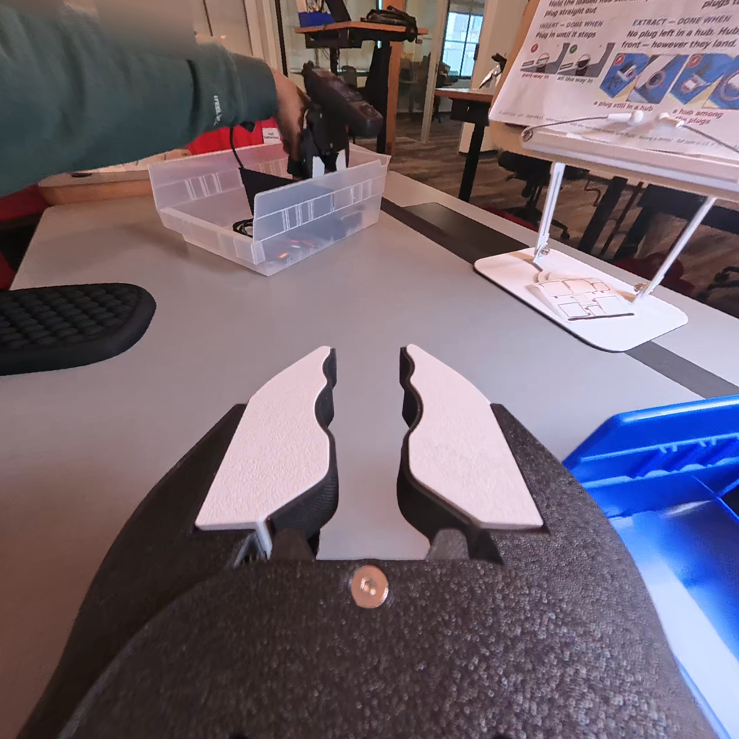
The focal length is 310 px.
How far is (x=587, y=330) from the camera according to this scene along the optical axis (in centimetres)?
34.4

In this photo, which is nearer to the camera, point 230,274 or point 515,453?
point 515,453

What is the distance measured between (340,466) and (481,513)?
0.168m

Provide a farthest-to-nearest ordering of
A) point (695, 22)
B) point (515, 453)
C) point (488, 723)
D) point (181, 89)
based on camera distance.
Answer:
point (181, 89), point (695, 22), point (515, 453), point (488, 723)

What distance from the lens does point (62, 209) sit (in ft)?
1.822

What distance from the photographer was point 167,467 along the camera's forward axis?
21.7 centimetres

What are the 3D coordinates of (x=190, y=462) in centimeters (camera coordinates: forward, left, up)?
(7.5, 4.3, -2.3)

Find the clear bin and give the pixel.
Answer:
(320, 208)

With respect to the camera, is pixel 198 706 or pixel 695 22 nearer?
pixel 198 706

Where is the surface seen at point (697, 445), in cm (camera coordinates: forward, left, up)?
(15.4, -16.3, -3.8)

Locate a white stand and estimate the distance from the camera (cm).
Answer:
(580,304), 37.4 cm

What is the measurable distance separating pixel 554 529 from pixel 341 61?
19.324ft

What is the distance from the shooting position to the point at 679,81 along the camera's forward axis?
0.835ft

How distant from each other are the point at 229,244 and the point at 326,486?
0.419 meters

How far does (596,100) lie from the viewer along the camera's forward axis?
0.963 ft

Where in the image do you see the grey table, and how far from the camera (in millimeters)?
(360, 300), 380 millimeters

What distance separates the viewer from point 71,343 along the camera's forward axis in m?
0.275

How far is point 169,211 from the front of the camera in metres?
0.435

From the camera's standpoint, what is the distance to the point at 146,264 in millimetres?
424

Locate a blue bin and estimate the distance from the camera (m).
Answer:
[659, 460], 0.155 m

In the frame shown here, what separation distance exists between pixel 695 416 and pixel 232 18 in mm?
7424
